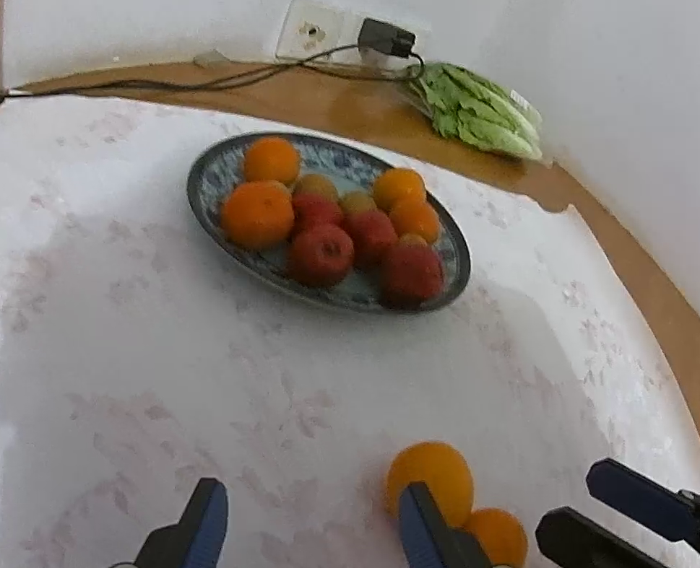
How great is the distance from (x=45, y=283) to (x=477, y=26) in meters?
0.793

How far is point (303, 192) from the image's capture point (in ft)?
0.818

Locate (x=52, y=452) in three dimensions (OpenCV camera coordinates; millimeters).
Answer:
(-106, 55, 123)

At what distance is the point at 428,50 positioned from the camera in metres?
0.672

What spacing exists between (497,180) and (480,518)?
418 mm

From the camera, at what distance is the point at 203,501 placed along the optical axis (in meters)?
0.095

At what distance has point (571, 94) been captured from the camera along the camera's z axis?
25.32 inches

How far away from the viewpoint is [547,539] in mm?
117

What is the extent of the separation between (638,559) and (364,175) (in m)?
0.292

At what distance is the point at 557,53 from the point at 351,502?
2.553 ft

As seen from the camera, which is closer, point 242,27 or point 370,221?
point 370,221

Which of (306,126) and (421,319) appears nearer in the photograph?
(421,319)

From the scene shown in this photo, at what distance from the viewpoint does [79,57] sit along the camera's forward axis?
35.2cm

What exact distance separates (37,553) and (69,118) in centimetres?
31.6

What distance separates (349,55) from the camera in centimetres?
58.4

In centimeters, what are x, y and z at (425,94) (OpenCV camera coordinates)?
(9.6, -23.9, 51.5)

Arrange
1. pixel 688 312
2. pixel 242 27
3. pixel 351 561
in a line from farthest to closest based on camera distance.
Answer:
pixel 688 312
pixel 242 27
pixel 351 561

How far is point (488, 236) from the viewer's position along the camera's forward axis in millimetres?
356

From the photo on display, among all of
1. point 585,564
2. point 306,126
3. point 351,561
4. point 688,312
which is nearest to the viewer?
point 585,564

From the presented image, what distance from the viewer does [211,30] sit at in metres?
0.437

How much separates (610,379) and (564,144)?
53.8cm

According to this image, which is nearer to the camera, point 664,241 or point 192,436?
point 192,436

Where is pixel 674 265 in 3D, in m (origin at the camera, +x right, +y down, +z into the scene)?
(0.526, -0.062, 0.583)
